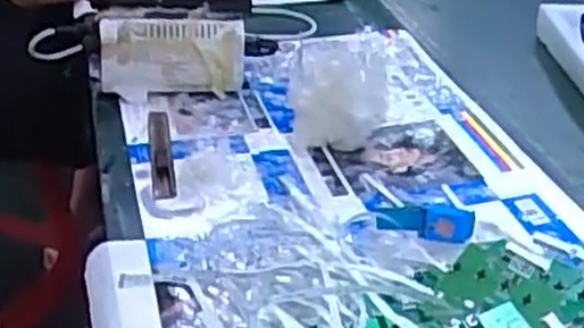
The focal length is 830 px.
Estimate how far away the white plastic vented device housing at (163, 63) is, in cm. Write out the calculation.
Opposite edges: (99, 58), (244, 58)
Actual span ≈ 15.4 cm
Span in pixels = 244 − 99 = 145 px
Depth = focal length × actual span ÷ span in pixels = 830 × 15.4 ÷ 145 = 88.2 cm
